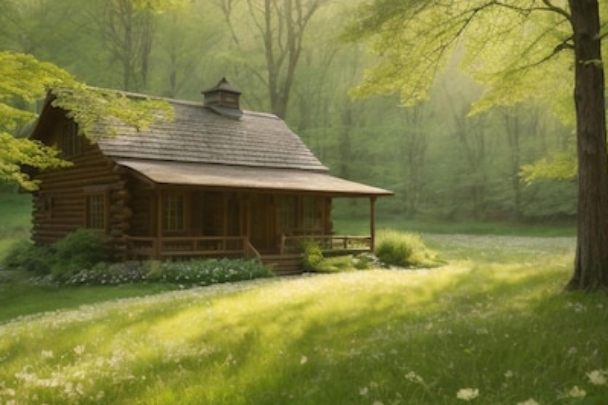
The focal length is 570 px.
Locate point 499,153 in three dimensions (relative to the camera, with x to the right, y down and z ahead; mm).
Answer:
(17742, -4443, 54217)

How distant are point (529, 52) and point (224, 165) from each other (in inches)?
596

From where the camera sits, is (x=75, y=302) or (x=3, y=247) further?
(x=3, y=247)

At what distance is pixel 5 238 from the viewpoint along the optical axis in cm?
3627

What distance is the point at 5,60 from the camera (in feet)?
36.7

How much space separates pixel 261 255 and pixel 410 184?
36150 millimetres

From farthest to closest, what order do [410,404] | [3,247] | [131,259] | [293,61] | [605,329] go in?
1. [293,61]
2. [3,247]
3. [131,259]
4. [605,329]
5. [410,404]

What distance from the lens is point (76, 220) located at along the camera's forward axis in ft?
85.9

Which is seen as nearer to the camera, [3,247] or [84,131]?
[84,131]

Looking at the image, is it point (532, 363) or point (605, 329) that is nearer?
point (532, 363)

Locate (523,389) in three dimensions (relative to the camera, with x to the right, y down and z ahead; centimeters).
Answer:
(164, 141, 435)

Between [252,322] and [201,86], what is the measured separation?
55463 millimetres

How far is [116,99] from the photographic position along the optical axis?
15170 mm

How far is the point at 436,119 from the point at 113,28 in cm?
3314

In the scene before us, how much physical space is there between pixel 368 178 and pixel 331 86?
11.0m

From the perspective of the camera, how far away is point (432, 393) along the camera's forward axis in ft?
14.2

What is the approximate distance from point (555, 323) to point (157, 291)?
1344 cm

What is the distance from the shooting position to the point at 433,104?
61.3 m

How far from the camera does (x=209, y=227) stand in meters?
25.9

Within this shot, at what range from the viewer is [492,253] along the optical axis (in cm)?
2852

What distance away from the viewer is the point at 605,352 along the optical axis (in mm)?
5287

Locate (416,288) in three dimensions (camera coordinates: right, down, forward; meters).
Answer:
(2.33, 1.80, 12.02)

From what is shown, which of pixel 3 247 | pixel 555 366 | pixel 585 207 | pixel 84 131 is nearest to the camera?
pixel 555 366
